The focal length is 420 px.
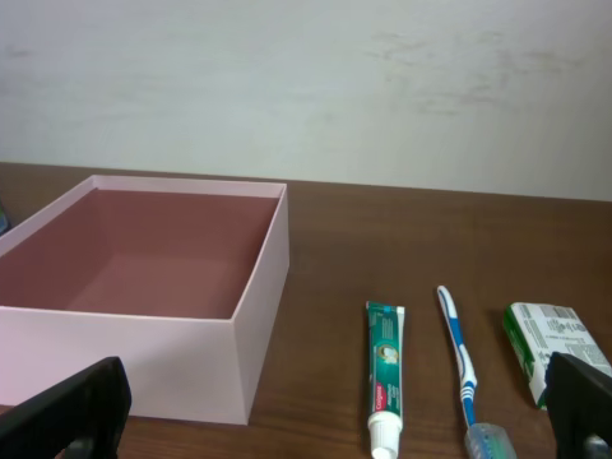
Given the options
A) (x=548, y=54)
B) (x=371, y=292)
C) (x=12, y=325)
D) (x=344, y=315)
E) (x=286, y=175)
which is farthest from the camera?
(x=286, y=175)

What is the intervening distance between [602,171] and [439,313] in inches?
15.06

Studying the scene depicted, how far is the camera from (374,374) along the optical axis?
0.29m

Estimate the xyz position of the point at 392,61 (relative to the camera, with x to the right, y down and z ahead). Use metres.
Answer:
(0.114, -0.220, 0.536)

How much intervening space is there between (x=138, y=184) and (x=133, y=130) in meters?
0.28

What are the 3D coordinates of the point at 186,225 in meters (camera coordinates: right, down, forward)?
(-0.121, -0.005, 0.428)

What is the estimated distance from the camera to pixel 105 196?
415 mm

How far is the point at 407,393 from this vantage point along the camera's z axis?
296mm

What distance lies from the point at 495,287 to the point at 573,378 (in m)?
0.35

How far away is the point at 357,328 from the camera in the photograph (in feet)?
1.17

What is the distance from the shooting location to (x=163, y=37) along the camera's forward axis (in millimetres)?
574

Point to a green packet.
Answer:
[556,344]

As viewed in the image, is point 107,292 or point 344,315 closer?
point 344,315

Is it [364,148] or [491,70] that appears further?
[364,148]

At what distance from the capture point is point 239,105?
0.60 meters

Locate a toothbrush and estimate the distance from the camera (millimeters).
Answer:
[460, 357], 310 millimeters

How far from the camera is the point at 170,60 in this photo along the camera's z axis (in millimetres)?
588

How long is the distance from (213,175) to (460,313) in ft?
1.45

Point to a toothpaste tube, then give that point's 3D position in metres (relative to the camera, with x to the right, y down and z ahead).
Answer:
[384,371], at (0.055, 0.100, 0.288)

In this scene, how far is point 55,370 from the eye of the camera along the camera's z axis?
0.27 metres
